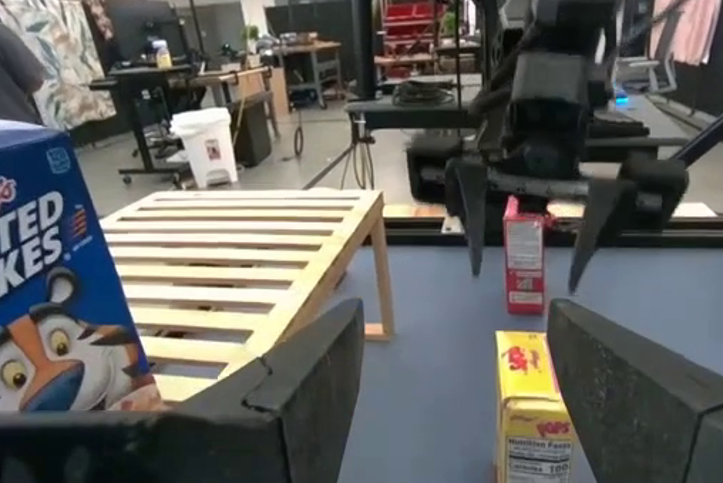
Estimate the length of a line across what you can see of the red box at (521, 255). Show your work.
True size ≈ 3.9 cm
Opposite edges: (505, 255), (542, 255)
Size in the image = 542 − 505 = 37 px
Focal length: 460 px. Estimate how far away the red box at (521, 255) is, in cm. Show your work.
Depth = focal length × true size / size in the image = 460 × 3.9 / 37 = 48.5 cm
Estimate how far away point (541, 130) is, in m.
0.306
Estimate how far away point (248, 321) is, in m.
0.257
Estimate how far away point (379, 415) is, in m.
0.410
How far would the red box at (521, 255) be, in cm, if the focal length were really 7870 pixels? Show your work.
Depth = focal length × true size / size in the image = 7870 × 3.9 / 37 = 829.5 cm
